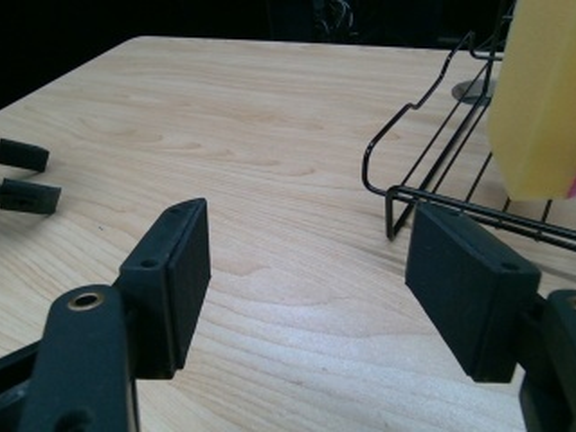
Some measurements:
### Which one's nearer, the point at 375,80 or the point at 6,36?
point at 375,80

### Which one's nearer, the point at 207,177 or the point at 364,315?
point at 364,315

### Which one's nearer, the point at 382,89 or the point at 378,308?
point at 378,308

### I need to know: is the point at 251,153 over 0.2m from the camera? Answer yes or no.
yes

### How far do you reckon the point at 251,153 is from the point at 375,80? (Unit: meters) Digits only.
0.160

